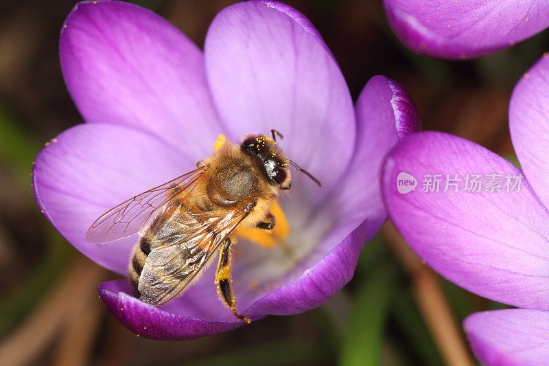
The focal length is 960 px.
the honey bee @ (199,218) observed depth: 0.063 meters
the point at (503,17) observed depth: 0.064 meters
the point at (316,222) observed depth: 0.074 meters
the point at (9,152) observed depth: 0.084 meters
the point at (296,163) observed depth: 0.074 meters
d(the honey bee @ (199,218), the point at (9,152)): 0.028 meters
